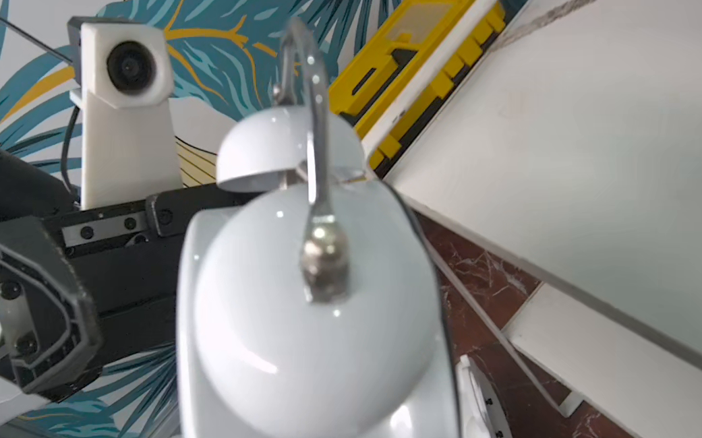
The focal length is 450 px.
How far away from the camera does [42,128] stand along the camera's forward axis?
567 millimetres

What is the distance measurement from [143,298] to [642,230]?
20.9 cm

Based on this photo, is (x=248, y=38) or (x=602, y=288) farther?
(x=248, y=38)

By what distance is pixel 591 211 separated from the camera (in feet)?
0.534

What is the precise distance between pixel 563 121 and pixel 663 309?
3.34 inches

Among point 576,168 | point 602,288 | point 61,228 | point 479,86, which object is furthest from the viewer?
point 479,86

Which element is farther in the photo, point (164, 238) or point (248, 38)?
point (248, 38)

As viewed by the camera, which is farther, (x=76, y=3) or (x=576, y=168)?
(x=76, y=3)

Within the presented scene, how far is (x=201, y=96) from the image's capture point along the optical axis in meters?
0.658

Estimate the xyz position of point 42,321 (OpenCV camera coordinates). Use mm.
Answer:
(-121, 38, 169)

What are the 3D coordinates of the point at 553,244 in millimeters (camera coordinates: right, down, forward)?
(70, 9, 164)

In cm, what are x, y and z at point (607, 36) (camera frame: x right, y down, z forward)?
(10.8, -7.1, 20.5)

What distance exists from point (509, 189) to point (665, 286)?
0.066m

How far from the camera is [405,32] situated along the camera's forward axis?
66.8 cm

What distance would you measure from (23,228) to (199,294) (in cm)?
14.2

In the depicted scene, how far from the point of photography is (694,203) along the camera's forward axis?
144mm

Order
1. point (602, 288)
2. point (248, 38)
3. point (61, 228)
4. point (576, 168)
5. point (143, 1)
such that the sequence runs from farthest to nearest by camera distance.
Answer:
point (248, 38) > point (143, 1) > point (61, 228) > point (576, 168) > point (602, 288)

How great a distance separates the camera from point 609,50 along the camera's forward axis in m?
0.200

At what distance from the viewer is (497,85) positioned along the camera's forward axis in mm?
230

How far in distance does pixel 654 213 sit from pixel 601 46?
0.086m

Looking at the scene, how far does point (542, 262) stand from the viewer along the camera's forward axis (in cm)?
16.2

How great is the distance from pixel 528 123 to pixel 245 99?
557mm

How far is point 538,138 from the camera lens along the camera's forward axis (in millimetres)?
195
